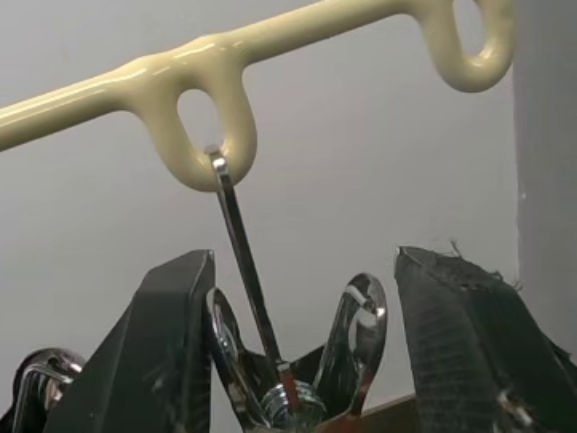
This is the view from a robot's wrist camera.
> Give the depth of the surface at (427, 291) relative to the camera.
~3.5 inches
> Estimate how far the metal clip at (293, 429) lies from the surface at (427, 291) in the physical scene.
~1.1 inches
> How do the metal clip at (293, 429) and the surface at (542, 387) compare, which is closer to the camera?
The surface at (542, 387)
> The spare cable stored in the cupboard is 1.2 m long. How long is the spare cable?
1.2 m
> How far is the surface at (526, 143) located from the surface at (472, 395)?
~33.1 inches
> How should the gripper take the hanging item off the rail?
Hold it steady and ease the hook at its top out of the loop without pulling hard on the rail.
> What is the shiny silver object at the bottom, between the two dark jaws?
It is a metal clip with looped handles, hanging from a thin metal strip.
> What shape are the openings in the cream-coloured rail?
Elongated ovals
